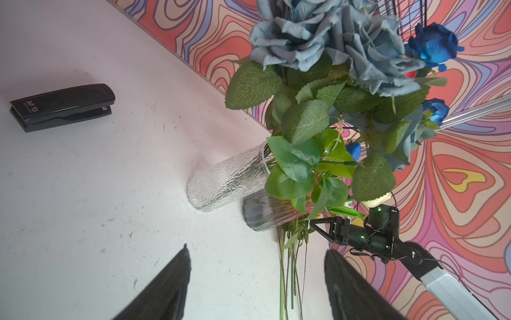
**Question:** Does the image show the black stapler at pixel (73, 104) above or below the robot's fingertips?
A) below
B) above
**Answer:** B) above

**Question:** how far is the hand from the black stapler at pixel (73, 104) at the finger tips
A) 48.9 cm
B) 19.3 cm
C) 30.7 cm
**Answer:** C) 30.7 cm

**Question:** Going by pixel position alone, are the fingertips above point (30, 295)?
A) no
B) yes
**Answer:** B) yes

